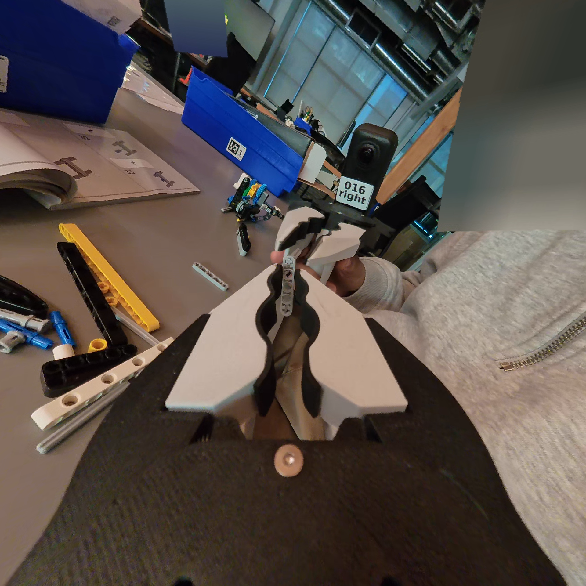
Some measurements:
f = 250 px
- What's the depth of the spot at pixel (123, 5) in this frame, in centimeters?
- It's 24.4 centimeters away.
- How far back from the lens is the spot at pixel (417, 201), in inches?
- It's 65.5 inches away.
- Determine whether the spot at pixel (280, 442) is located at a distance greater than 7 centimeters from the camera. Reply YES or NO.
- NO
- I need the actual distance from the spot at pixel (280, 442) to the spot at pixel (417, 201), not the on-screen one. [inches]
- About 76.1 inches.
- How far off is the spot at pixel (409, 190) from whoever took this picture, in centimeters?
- Looks like 155.7 centimeters.
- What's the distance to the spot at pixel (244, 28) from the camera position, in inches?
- 184.3 inches or so.
